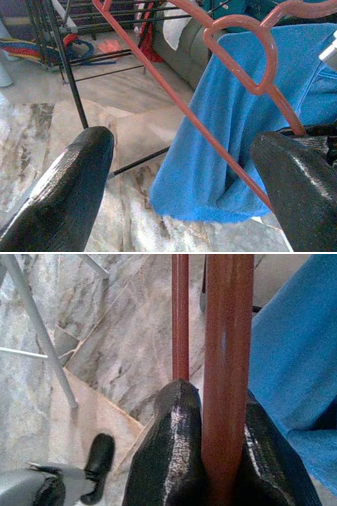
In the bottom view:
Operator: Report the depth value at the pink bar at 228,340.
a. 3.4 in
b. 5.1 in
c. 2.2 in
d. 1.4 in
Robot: c
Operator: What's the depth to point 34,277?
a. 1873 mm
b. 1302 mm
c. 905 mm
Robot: c
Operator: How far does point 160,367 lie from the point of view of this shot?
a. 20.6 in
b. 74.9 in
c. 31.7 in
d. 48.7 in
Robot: c
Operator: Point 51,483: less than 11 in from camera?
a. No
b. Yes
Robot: a
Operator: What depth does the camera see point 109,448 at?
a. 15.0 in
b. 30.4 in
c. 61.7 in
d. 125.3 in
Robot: b
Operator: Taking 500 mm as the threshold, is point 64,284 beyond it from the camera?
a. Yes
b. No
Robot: a
